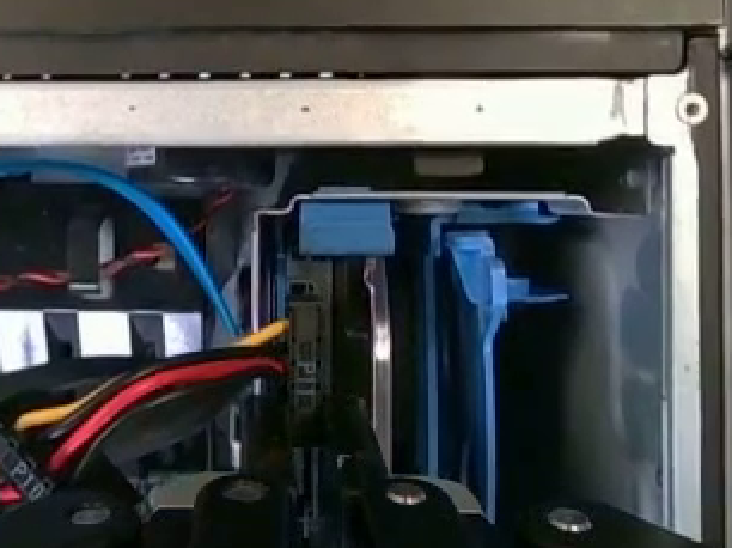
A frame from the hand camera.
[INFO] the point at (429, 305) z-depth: 0.212m
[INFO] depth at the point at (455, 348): 0.210m
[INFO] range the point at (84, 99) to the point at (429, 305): 0.094m
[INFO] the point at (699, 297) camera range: 0.160m
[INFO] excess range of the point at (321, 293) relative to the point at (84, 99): 0.024m
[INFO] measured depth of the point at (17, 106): 0.147m
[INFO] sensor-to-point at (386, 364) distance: 0.178m
